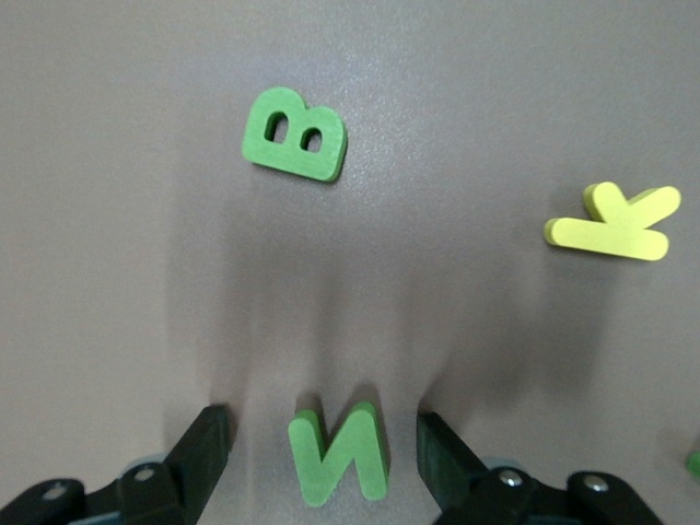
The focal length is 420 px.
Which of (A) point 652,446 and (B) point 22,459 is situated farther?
(B) point 22,459

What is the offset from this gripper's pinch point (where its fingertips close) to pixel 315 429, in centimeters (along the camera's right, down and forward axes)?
(-0.1, -0.5, -2.3)

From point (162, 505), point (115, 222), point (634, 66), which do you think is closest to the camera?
point (162, 505)

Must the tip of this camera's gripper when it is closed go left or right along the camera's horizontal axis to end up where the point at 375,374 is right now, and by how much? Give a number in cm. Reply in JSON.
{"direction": "right", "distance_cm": 1.9}

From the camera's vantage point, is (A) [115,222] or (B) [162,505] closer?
(B) [162,505]

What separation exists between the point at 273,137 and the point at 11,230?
0.102 metres

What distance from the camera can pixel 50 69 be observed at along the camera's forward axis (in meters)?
0.144

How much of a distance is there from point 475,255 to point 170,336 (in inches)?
4.26

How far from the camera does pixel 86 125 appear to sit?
0.144 metres

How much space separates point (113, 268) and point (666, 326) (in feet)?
0.607

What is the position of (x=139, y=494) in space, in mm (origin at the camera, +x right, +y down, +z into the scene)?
(-51, 55, 100)

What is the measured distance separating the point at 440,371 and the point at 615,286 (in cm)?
6.2

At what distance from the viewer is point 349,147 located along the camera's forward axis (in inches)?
5.39

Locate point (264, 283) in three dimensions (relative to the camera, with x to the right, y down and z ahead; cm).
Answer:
(-3.0, 0.7, 14.4)

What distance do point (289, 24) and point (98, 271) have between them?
107 mm

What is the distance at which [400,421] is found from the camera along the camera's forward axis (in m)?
0.143

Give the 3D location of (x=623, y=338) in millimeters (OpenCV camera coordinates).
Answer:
(87, 24, 134)

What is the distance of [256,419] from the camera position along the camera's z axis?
148 millimetres

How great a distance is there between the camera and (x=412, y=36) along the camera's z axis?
0.432 feet

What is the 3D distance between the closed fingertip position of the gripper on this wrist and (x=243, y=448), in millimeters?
32

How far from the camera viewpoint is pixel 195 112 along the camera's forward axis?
0.141 metres

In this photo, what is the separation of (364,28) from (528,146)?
63mm

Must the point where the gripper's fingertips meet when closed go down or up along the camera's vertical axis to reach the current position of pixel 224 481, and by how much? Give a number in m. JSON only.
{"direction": "down", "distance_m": 0.019}

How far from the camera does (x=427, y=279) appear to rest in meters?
0.138

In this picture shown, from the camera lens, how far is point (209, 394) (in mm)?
149

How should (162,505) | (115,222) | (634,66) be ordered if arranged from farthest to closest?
(115,222)
(634,66)
(162,505)
